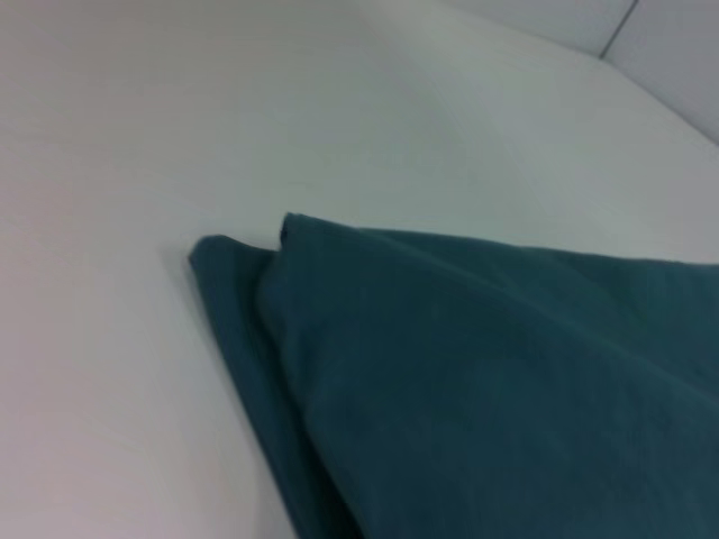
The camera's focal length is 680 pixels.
Report the depth value at point [421, 475]. About 24.9 cm.
What's the camera depth reading for point [269, 423]? About 25.7 cm.
Please estimate how far point [269, 423] lies from point [421, 475]. About 5.9 cm.
Distance from point [205, 91] to point [135, 174]? About 13.1 cm.
